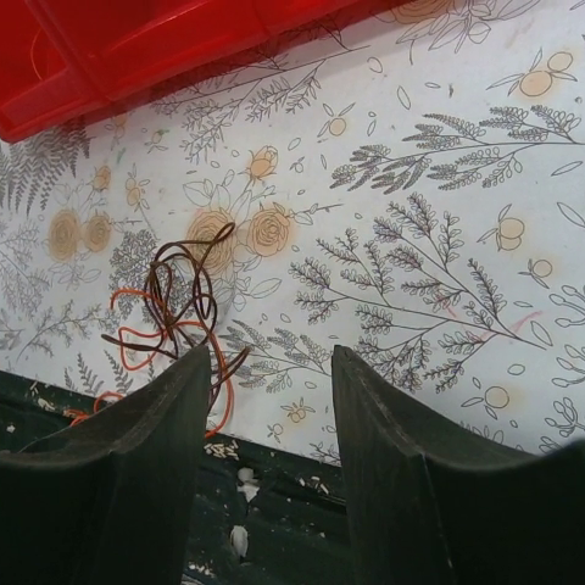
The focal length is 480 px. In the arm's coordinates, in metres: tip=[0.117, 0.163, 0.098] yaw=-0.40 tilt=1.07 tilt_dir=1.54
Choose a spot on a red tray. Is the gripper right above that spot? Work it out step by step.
Red tray: pixel (34, 63)
Spot straight below the gripper: (376, 352)
Gap right in the picture ≈ -0.268 m
Gap up in the picture ≈ 0.219 m
Picture right, in the arm's axes = (cos(yaw), sin(yaw)) = (cos(-0.40), sin(-0.40)) = (0.921, -0.389)
Picture up, in the arm's axes = (-sin(yaw), cos(yaw)) = (0.389, 0.921)
Move = gap right × picture right + gap up × picture up = -0.268 × (0.921, -0.389) + 0.219 × (0.389, 0.921) = (-0.162, 0.306) m
Target = tip + move = (0.117, 0.163) + (-0.162, 0.306) = (-0.045, 0.469) m
Length of the move = √((-0.162)² + 0.306²) = 0.346 m
Lined up (within 0.02 m)? 0.346 ≥ 0.02, so no
